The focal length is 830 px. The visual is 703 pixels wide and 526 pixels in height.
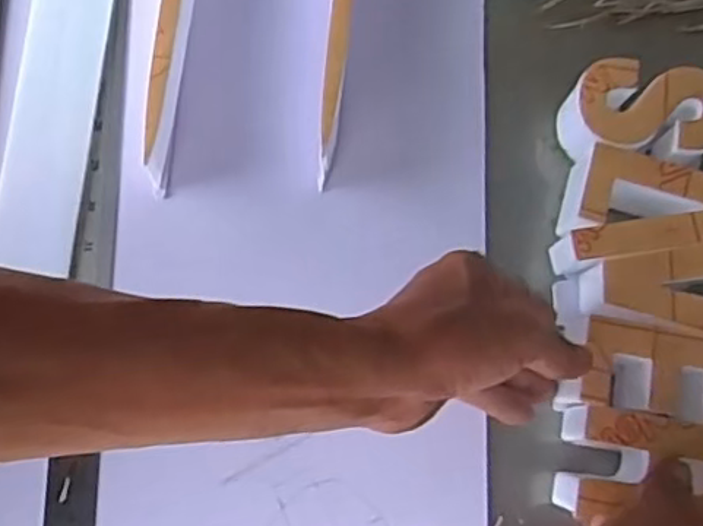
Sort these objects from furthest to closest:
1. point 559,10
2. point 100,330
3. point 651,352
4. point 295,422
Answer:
1. point 559,10
2. point 651,352
3. point 295,422
4. point 100,330

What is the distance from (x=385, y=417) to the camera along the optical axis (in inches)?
14.32

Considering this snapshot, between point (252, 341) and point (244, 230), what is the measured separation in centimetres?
17.5

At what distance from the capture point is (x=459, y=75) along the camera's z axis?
514 millimetres

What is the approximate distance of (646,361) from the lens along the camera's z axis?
17.67 inches

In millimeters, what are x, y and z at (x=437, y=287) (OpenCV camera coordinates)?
(39, 11, 381)

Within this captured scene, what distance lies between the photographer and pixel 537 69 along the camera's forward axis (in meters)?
0.547

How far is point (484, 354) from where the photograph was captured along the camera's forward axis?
360 mm

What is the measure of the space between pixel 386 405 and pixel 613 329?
0.508 feet

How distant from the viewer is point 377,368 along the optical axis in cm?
34.8

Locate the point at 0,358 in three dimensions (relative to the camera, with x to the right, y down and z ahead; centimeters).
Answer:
(-12.6, 3.4, 29.3)

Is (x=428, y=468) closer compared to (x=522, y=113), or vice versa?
(x=428, y=468)

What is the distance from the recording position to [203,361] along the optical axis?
1.068 ft

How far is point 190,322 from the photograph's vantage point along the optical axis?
327mm

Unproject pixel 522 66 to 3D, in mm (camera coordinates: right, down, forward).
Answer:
(113, -130, 549)

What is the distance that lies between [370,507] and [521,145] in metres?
0.251

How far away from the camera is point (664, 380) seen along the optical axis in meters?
0.447

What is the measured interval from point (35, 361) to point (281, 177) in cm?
23.6

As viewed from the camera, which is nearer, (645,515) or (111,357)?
(111,357)

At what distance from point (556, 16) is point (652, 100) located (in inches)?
3.76

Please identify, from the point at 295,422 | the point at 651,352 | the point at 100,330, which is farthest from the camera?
the point at 651,352

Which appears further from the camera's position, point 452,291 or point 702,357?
point 702,357
